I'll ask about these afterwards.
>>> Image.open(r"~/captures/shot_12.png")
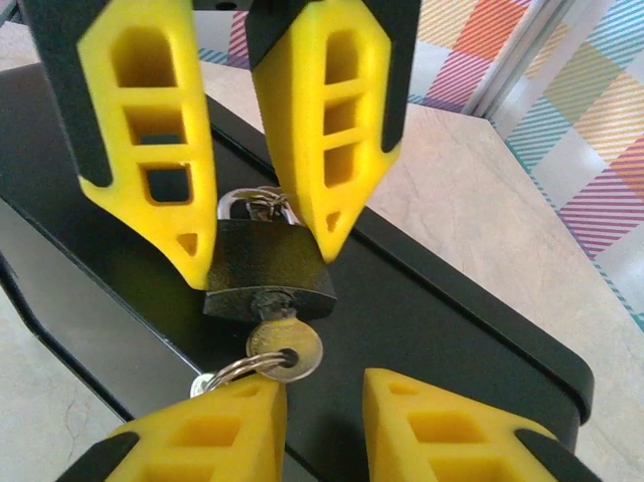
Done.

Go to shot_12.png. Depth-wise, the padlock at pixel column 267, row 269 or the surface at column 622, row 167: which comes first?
padlock at pixel column 267, row 269

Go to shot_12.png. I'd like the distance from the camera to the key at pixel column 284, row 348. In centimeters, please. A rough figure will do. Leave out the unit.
9

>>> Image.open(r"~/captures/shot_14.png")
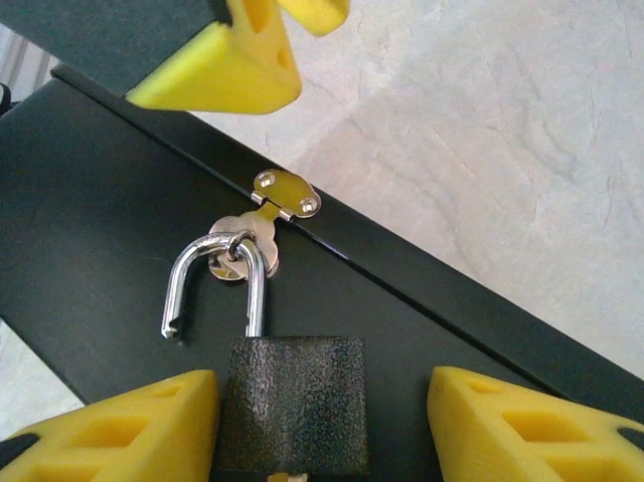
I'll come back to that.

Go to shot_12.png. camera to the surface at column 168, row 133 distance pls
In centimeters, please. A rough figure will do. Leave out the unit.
8

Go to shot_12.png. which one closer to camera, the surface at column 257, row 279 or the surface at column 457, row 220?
surface at column 257, row 279

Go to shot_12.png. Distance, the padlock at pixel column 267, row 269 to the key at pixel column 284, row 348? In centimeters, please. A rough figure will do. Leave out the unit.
2

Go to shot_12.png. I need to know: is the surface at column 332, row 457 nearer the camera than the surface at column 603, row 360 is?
Yes

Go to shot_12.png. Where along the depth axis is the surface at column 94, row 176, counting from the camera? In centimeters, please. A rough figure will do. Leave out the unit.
8

